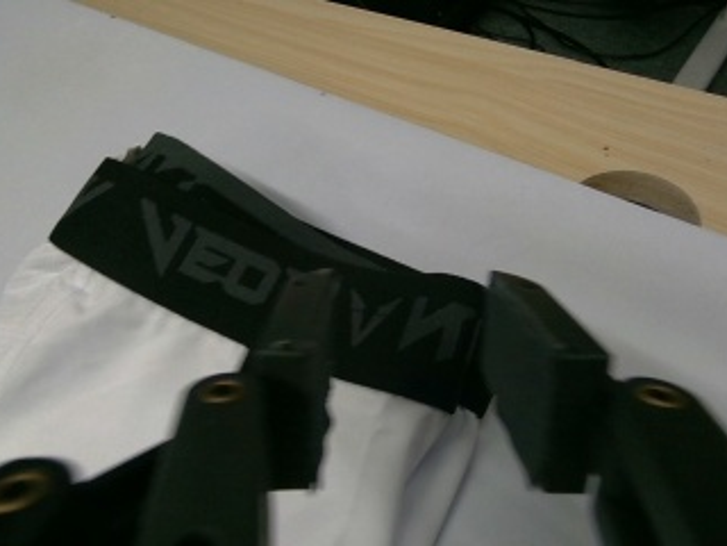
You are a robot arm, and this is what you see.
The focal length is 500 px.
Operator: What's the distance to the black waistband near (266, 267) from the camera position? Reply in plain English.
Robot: In camera coordinates, the black waistband near (266, 267) has a depth of 15.4 centimeters.
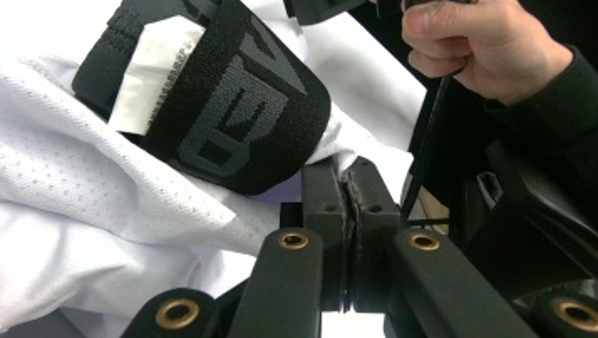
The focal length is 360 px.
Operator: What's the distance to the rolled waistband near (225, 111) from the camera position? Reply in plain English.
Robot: In camera coordinates, the rolled waistband near (225, 111) has a depth of 10.2 centimeters.
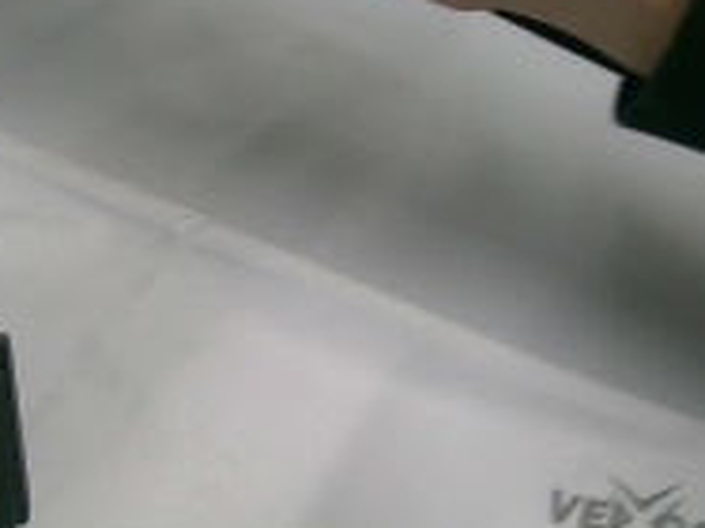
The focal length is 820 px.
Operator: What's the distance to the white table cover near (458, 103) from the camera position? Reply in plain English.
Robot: In camera coordinates, the white table cover near (458, 103) has a depth of 32.7 centimeters.
